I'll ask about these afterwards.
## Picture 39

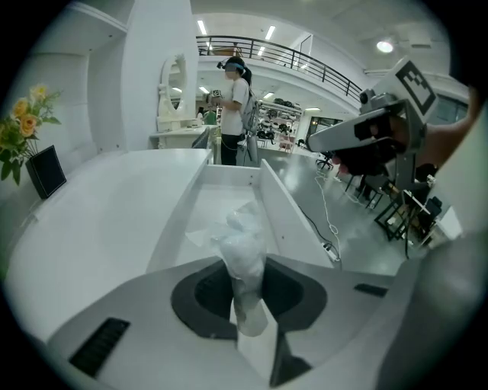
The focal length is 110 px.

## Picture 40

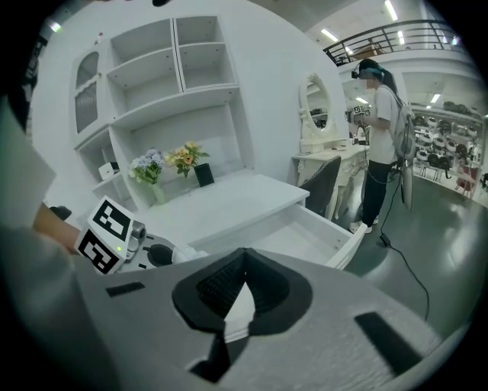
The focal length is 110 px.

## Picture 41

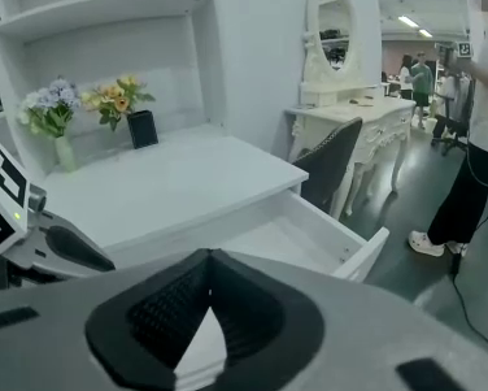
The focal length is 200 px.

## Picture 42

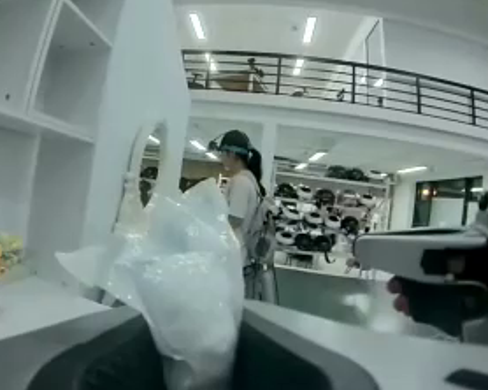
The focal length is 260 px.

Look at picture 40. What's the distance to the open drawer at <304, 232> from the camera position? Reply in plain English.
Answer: That's 0.376 m.
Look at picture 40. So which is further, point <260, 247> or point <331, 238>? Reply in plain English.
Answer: I think point <260, 247>.
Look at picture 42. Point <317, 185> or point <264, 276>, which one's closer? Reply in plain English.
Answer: I'd say point <264, 276>.
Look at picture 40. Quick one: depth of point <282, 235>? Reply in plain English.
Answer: Maybe 0.391 m.
